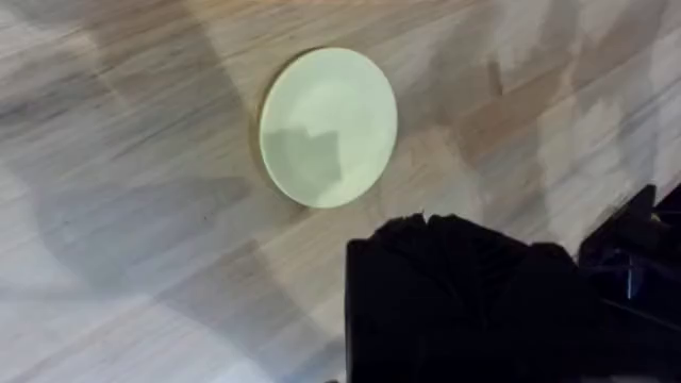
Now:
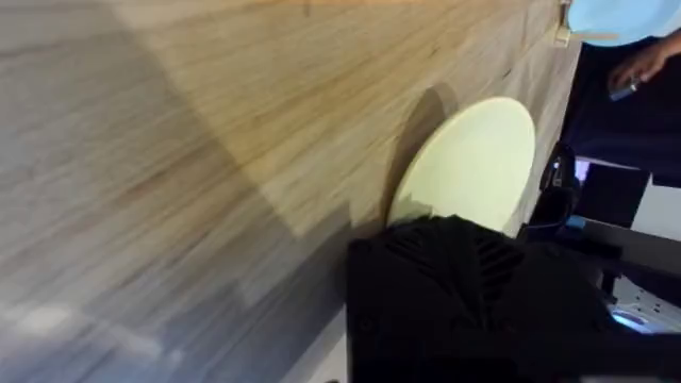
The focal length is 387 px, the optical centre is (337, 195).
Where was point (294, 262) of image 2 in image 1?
[188, 104]
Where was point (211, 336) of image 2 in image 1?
[127, 127]
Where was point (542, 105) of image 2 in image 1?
[640, 36]
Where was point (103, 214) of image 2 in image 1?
[53, 45]
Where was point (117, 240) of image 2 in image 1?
[61, 59]
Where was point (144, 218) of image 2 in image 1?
[74, 52]
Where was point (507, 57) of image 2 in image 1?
out of view
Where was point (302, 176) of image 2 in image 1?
[183, 50]
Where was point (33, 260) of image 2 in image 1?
[25, 57]
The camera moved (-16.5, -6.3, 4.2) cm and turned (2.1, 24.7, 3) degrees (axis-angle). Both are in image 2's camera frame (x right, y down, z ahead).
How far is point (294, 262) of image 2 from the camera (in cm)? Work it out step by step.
Match in image 1: (188, 104)
Lens distortion: small
Without the rotation = (188, 104) rotated by (-2.1, -24.7, -3) degrees = (-64, 107)
Parallax in x = -64 − 294 = -358 px
Pixels from centre = -64 − 337 = -401 px
Depth = (focal length × move right − pixels from centre × move ahead) ÷ parallax = (387 × (-16.5) − (-401) × 4.2) ÷ (-358) = (-6385.5 − (-1684.2)) ÷ (-358) = -4701.3 ÷ (-358) = 13.1 cm
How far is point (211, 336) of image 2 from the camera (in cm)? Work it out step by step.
Match in image 1: (127, 127)
Lens distortion: small
Without the rotation = (127, 127) rotated by (-2.1, -24.7, -3) degrees = (-182, 135)
Parallax in x = -182 − 211 = -393 px
Pixels from centre = -182 − 337 = -519 px
Depth = (focal length × move right − pixels from centre × move ahead) ÷ parallax = (387 × (-16.5) − (-519) × 4.2) ÷ (-393) = (-6385.5 − (-2179.8)) ÷ (-393) = -4205.7 ÷ (-393) = 10.7 cm
